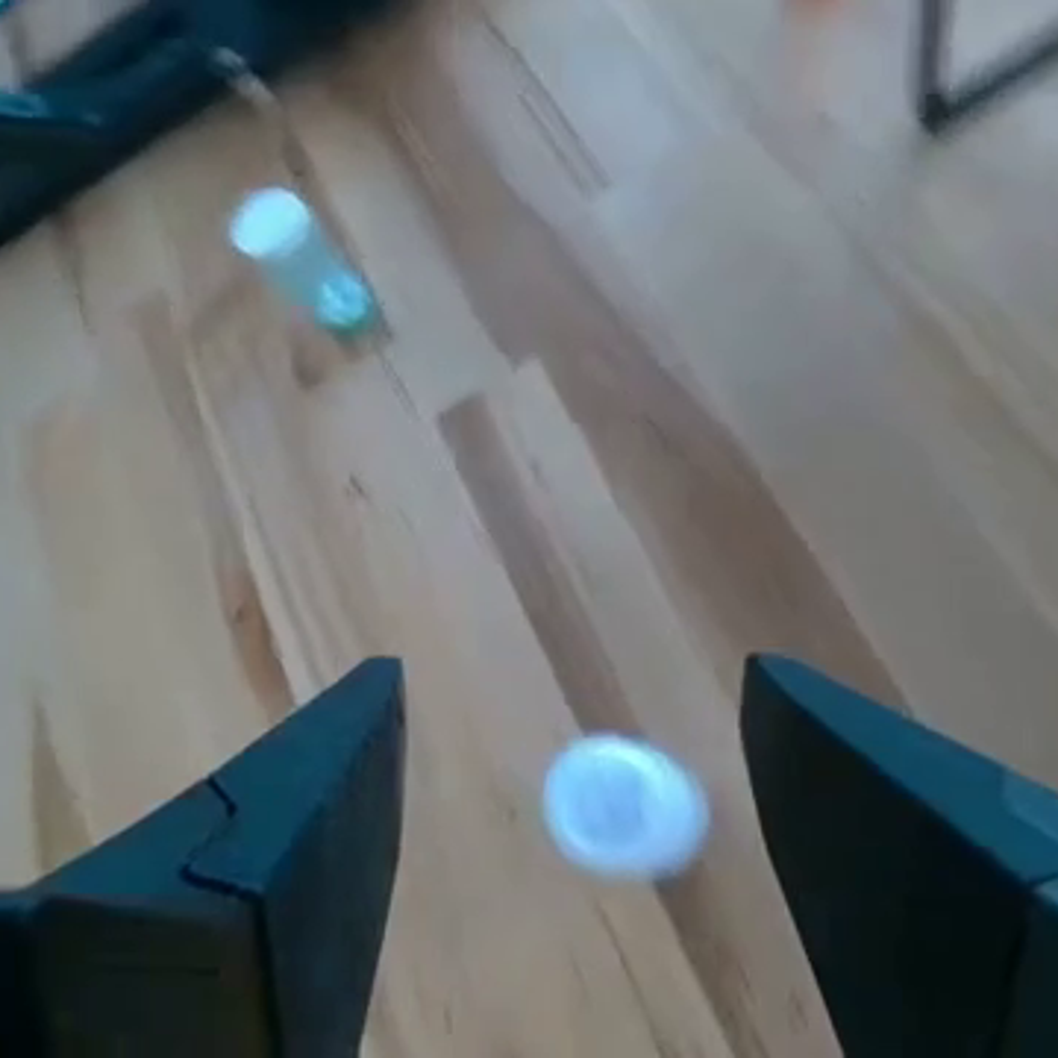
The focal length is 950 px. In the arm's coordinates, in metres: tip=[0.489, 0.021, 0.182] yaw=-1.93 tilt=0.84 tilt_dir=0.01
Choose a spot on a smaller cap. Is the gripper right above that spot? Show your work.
Smaller cap: at (627, 803)
Going straight down, the gripper lands at: (779, 841)
Gap right in the image ≈ -0.028 m
Gap up in the image ≈ 0.003 m
Image right, in the arm's axes = (cos(yaw), sin(yaw)) = (cos(-1.93), sin(-1.93)) = (-0.352, -0.936)
Image up, in the arm's axes = (-sin(yaw), cos(yaw)) = (0.936, -0.352)
Move = gap right × image right + gap up × image up = -0.028 × (-0.352, -0.936) + 0.003 × (0.936, -0.352) = (0.013, 0.025) m
Target = tip + move = (0.489, 0.021) + (0.013, 0.025) = (0.502, 0.046) m
Length of the move = √(0.013² + 0.025²) = 0.028 m
Lined up (within 0.02 m)? 0.028 ≥ 0.02, so no
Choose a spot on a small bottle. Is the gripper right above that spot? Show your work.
Small bottle: at (280, 236)
Going straight down, the gripper lands at: (779, 841)
Gap right in the image ≈ -0.137 m
Gap up in the image ≈ 0.197 m
Image right, in the arm's axes = (cos(yaw), sin(yaw)) = (cos(-1.93), sin(-1.93)) = (-0.352, -0.936)
Image up, in the arm's axes = (-sin(yaw), cos(yaw)) = (0.936, -0.352)
Move = gap right × image right + gap up × image up = -0.137 × (-0.352, -0.936) + 0.197 × (0.936, -0.352) = (0.233, 0.059) m
Target = tip + move = (0.489, 0.021) + (0.233, 0.059) = (0.722, 0.080) m
Length of the move = √(0.233² + 0.059²) = 0.240 m
Lined up (within 0.02 m)? 0.240 ≥ 0.02, so no
